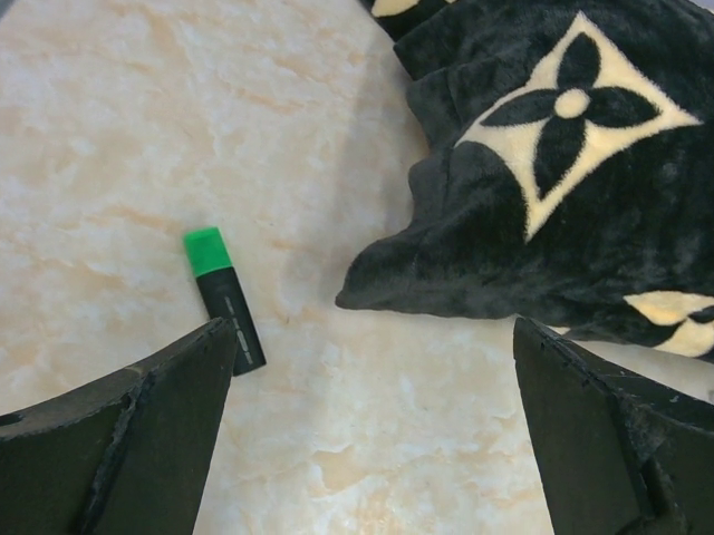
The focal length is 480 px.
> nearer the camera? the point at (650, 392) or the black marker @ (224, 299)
the point at (650, 392)
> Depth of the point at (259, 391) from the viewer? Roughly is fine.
~33 centimeters
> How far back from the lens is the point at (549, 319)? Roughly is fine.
~35 centimeters
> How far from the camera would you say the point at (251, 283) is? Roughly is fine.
~36 centimeters
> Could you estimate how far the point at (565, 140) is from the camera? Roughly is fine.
~29 centimeters
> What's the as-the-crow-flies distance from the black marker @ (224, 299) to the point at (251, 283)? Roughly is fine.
~3 centimeters
